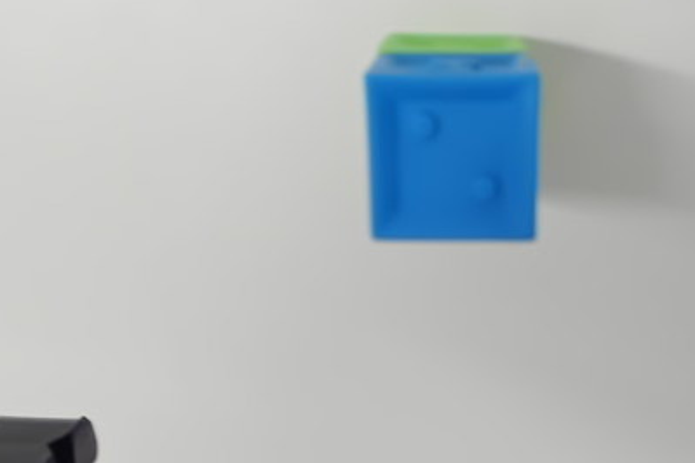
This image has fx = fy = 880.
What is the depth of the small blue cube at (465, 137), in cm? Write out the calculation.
Actual span ≈ 5.1 cm
Opposite edges: (370, 137), (537, 137)
Apparent span = 537 − 370 = 167 px
Distance from the camera = focal length × actual span / apparent span = 880 × 5.1 / 167 = 26.9 cm
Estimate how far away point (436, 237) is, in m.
0.278
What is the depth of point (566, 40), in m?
0.359
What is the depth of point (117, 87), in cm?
36.5
